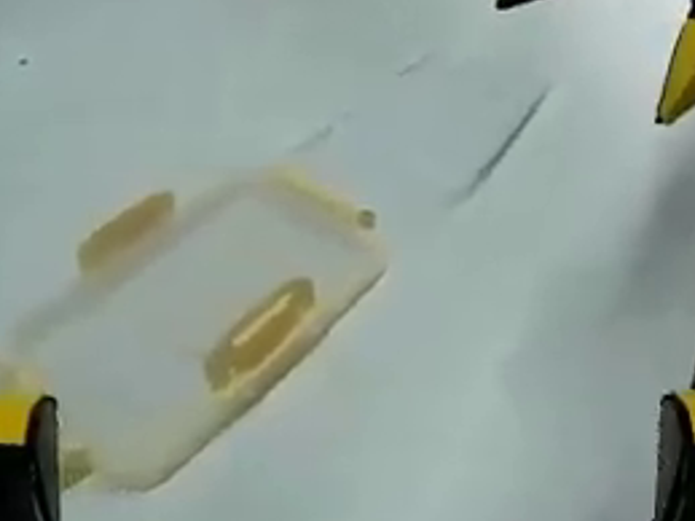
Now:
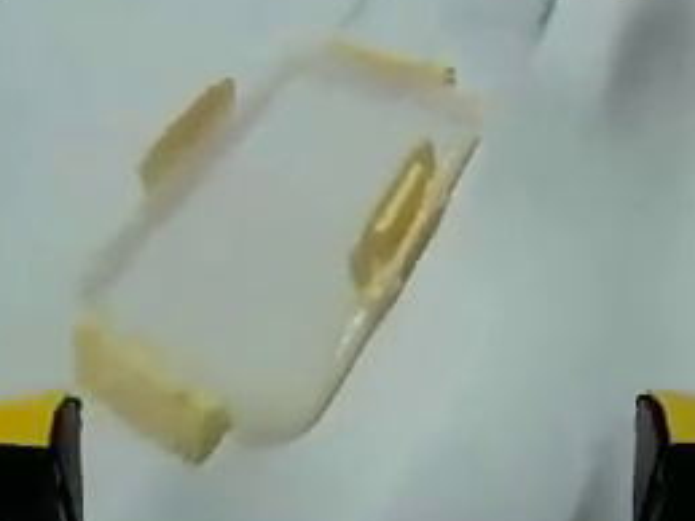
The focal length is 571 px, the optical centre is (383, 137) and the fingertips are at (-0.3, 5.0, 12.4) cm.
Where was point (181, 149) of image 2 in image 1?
[120, 242]
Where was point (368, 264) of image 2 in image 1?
[225, 370]
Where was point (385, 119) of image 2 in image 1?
[300, 248]
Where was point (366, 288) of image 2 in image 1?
[221, 389]
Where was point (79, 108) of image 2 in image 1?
[60, 186]
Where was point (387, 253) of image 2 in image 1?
[246, 364]
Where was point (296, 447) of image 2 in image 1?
[139, 497]
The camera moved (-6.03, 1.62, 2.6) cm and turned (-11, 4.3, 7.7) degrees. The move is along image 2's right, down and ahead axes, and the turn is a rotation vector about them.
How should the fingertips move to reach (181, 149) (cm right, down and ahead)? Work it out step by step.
In image 1: (120, 242)
Lens distortion: too large to triangulate
Depth ≈ 22.3 cm
Right of the camera ≈ -8.3 cm
Down from the camera ≈ 0.5 cm
From the fingertips = (right, down, depth) - fingertips = (-8.3, 0.5, 22.3) - (-0.3, 5.0, 12.4) = (-8.0, -4.5, 9.9) cm
If I closed now, would that point be between the fingertips? no
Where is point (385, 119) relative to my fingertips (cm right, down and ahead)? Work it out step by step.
In image 1: (300, 248)
Lens distortion: small
Without the rotation = (300, 248) rotated by (11, -4.3, -7.7) degrees = (266, 151)
Disparity in x = 266 - 385 = -119 px
Pixels from centre = 266 - 383 = -117 px
Depth = (focal length × move right - pixels from centre × move ahead) / disparity = (571 × (-6.03) - (-117) × 2.6) / (-119) = (-3443.13 - (-304.2)) / (-119) = -3138.93 / (-119) = 26.4 cm
Right of the camera = (x - centre x) × depth / focal length = (385 - 383) × 26.4 / 571 = 0.1 cm
Down from the camera = (y - centre y) × depth / focal length = (119 - 137) × 26.4 / 571 = -0.8 cm
From the fingertips = (right, down, depth) - fingertips = (0.1, -0.8, 26.4) - (-0.3, 5.0, 12.4) = (0.4, -5.8, 14.0) cm
If I closed now, would that point be between the fingertips? no
